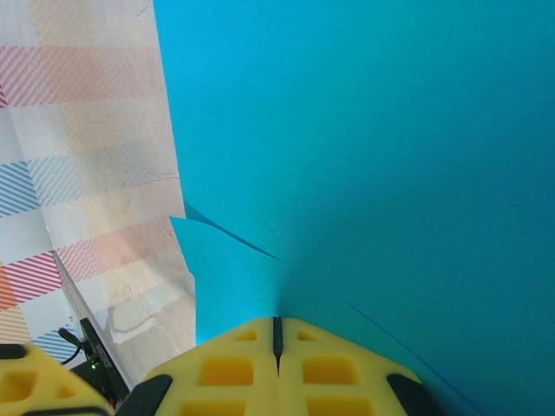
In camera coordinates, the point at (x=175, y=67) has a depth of 10 centimetres.
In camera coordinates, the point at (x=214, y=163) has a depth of 10 centimetres.
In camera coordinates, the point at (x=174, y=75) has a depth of 10 centimetres.
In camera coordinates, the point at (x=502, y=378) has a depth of 5 centimetres.
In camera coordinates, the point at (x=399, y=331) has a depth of 7 centimetres.
